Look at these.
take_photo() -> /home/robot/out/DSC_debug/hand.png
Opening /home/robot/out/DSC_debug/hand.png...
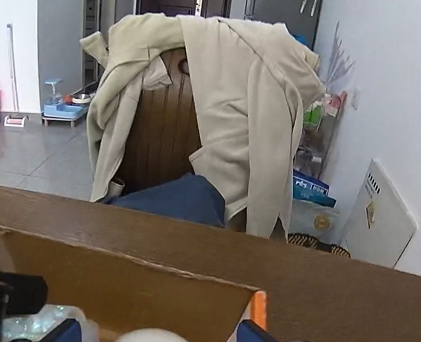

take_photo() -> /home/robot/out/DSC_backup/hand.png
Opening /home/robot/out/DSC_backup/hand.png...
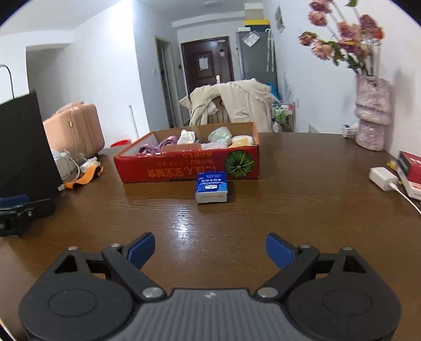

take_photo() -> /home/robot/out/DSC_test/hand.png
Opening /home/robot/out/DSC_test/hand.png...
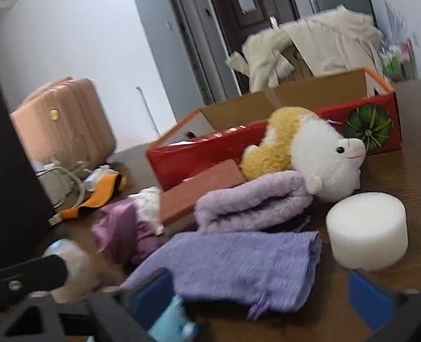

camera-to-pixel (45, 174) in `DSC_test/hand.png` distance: 63.4 centimeters.
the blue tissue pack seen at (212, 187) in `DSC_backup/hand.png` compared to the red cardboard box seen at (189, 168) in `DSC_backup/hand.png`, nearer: The blue tissue pack.
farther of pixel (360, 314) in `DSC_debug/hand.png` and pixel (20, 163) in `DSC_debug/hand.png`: Pixel (20, 163) in `DSC_debug/hand.png`.
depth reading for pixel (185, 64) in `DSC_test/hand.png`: 343.9 centimeters.
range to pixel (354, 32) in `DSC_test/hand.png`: 100.1 centimeters.
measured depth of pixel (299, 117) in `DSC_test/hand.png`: 29.9 centimeters.
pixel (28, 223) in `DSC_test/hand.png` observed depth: 48.4 centimeters.
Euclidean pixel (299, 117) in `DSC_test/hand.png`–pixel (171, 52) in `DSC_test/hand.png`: 314.2 centimeters.
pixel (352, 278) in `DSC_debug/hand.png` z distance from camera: 30.9 centimeters.
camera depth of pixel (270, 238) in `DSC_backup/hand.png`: 11.7 centimeters.
